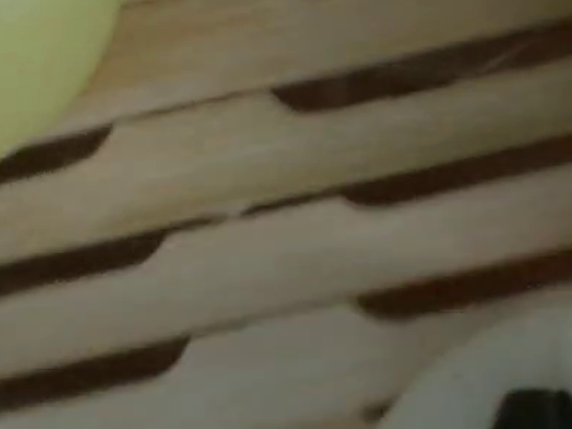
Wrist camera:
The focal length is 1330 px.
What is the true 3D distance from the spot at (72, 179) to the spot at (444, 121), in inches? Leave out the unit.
1.8
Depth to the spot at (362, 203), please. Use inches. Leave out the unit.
6.5
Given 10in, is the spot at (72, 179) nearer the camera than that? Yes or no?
Yes
